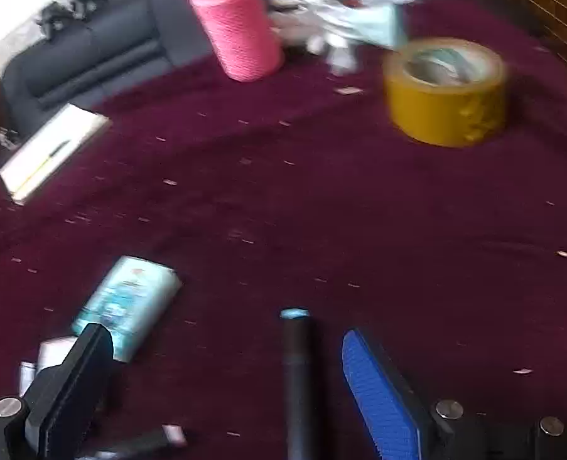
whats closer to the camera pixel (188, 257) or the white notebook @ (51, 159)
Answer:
Closer: pixel (188, 257)
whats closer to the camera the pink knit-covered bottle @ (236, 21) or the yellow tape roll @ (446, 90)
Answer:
Closer: the yellow tape roll
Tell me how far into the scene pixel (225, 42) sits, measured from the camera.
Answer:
Close to 43.9 centimeters.
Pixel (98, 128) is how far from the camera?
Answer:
Approximately 52.8 centimeters.
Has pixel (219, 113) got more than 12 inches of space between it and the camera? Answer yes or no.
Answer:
yes
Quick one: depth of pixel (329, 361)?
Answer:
I'd say 21.7 centimeters.
